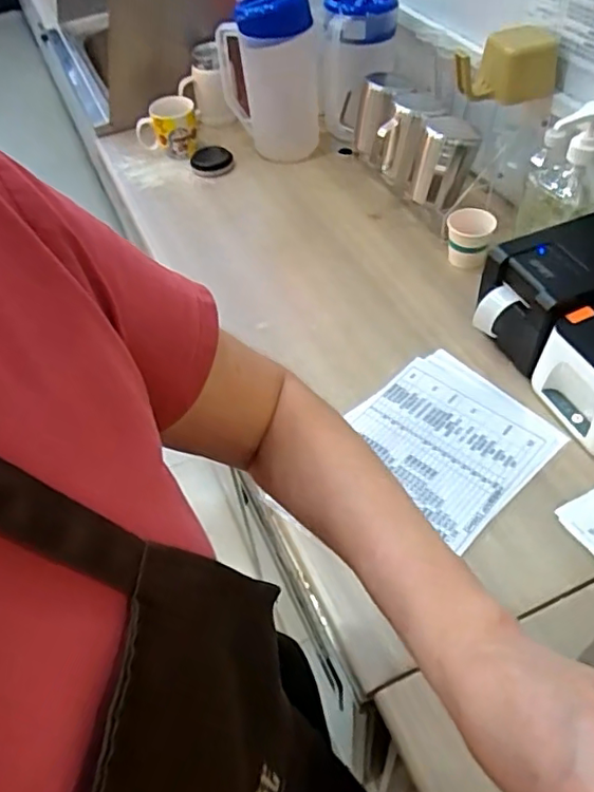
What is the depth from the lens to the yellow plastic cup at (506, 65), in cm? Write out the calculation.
Opposite edges: (454, 60), (558, 60)
True span parallel to the image plane ≈ 14.6 cm
Apparent span = 558 - 454 = 104 px
Focal length ≈ 630 px
Depth = focal length · true span / apparent span = 630 · 14.6 / 104 = 88.4 cm
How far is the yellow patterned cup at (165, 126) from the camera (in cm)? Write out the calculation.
Opposite edges: (175, 95), (176, 158)
True span parallel to the image plane ≈ 12.2 cm
Apparent span = √((176 - 175)² + (158 - 95)²) = 63 px
Depth = focal length · true span / apparent span = 630 · 12.2 / 63 = 122.0 cm
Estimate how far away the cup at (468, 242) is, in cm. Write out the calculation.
Opposite edges: (471, 207), (471, 269)
True span parallel to the image plane ≈ 9.5 cm
Apparent span = 269 - 207 = 62 px
Depth = focal length · true span / apparent span = 630 · 9.5 / 62 = 96.5 cm
